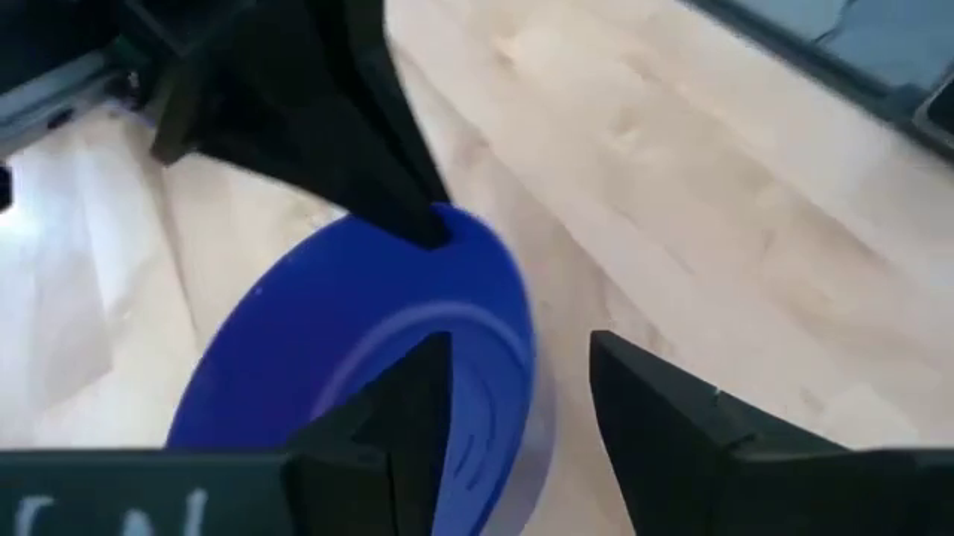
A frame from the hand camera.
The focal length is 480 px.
What's the approach-axis offset to the solid blue mini bowl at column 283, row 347 from the fingertips (cm)?
Answer: 3.2 centimeters forward.
Am I to the right of the solid blue mini bowl, meaning I should slide left? (yes/no)
Answer: Yes
